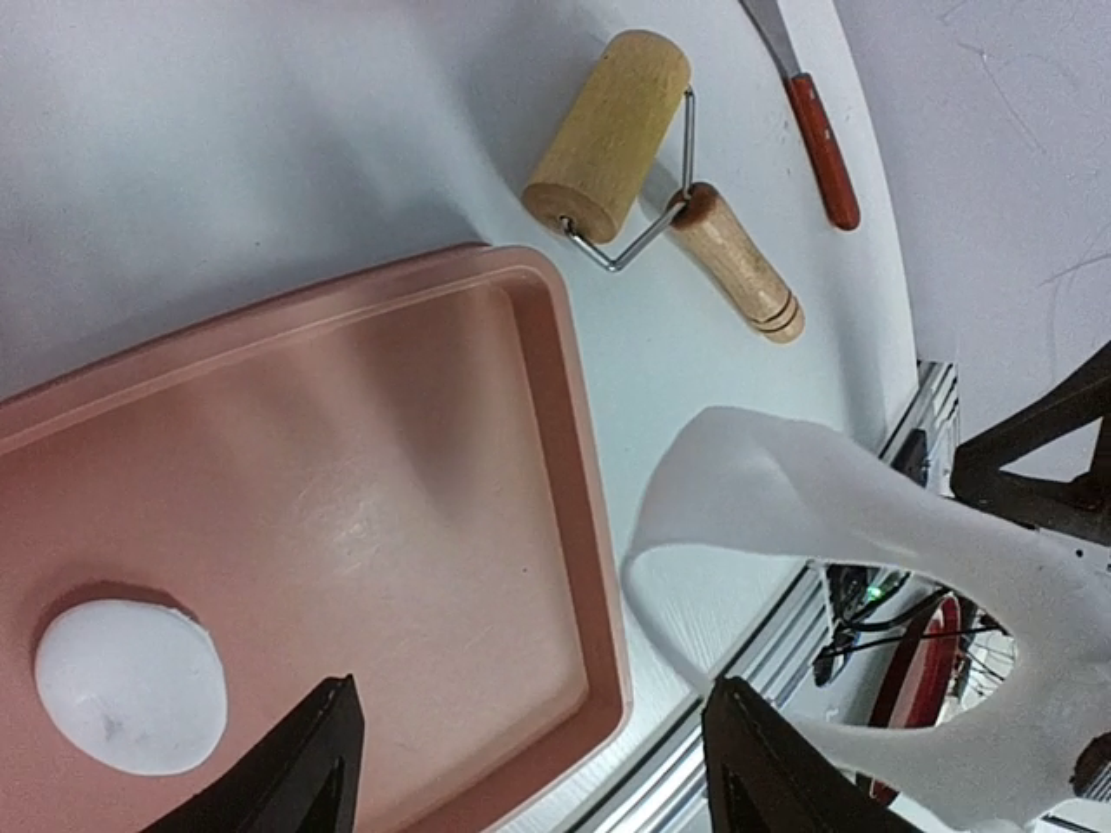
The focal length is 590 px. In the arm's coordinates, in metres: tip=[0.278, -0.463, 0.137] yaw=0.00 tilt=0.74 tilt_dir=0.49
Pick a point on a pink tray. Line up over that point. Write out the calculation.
Pink tray: at (344, 467)
Where the gripper would land: (328, 533)
Offset right in the image: about 0.007 m
Offset up in the image: about 0.021 m
Image right, in the arm's axes = (cos(yaw), sin(yaw)) = (cos(0.00), sin(0.00)) = (1.000, 0.000)
Image up, in the arm's axes = (-sin(yaw), cos(yaw)) = (0.000, 1.000)
Move = offset right * image right + offset up * image up = 0.007 * (1.000, 0.000) + 0.021 * (0.000, 1.000) = (0.007, 0.021) m
Target = tip + move = (0.278, -0.463) + (0.007, 0.021) = (0.285, -0.442) m
Distance to move = sqrt(0.007^2 + 0.021^2) = 0.022 m
Lined up before moving (within 0.02 m)? 0.022 >= 0.02, so no
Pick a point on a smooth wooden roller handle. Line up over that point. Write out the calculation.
Smooth wooden roller handle: at (707, 226)
Where the gripper would land: (328, 533)
Offset right in the image: about 0.166 m
Offset up in the image: about 0.113 m
Image right, in the arm's axes = (cos(yaw), sin(yaw)) = (cos(0.00), sin(0.00)) = (1.000, 0.000)
Image up, in the arm's axes = (-sin(yaw), cos(yaw)) = (0.000, 1.000)
Move = offset right * image right + offset up * image up = 0.166 * (1.000, 0.000) + 0.113 * (0.000, 1.000) = (0.166, 0.113) m
Target = tip + move = (0.278, -0.463) + (0.166, 0.113) = (0.444, -0.350) m
Distance to move = sqrt(0.166^2 + 0.113^2) = 0.201 m
Lined up before moving (within 0.02 m)? 0.201 >= 0.02, so no
